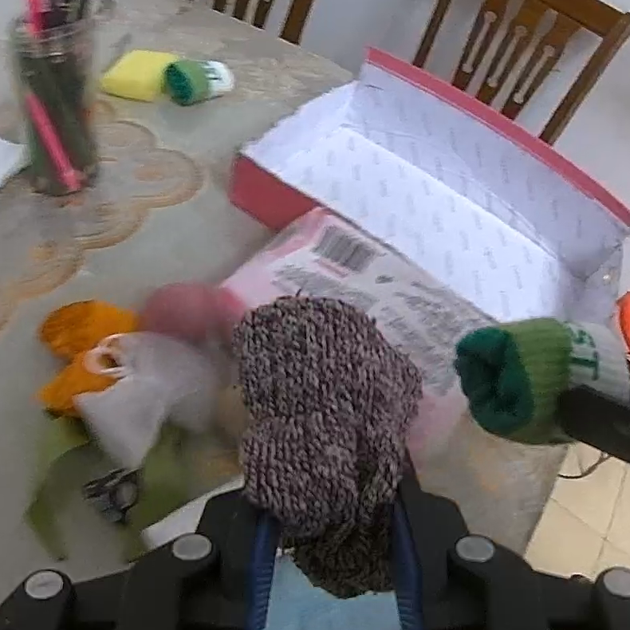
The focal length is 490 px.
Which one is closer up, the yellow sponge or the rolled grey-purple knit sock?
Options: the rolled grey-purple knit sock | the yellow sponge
the rolled grey-purple knit sock
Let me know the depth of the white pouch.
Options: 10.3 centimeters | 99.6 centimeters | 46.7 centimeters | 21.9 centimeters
21.9 centimeters
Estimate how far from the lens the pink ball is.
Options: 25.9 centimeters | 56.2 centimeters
25.9 centimeters
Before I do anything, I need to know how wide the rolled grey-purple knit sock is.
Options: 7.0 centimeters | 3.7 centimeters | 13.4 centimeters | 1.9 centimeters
3.7 centimeters
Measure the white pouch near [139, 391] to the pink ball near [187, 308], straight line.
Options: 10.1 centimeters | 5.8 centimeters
5.8 centimeters
